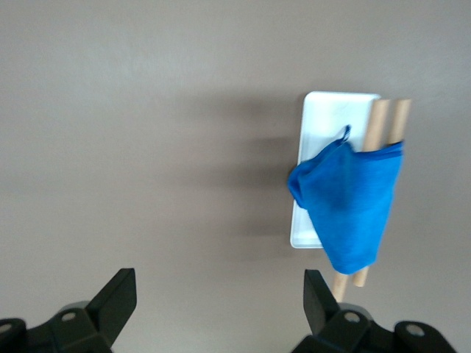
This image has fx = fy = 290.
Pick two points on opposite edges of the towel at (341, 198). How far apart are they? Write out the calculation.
Real size: about 14.4 cm
Opposite edges: (287, 183), (389, 212)
Apparent size = sqrt((389 - 287)^2 + (212 - 183)^2) = 106 px
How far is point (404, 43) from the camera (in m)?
0.385
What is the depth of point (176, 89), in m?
0.384
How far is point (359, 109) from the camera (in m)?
0.402
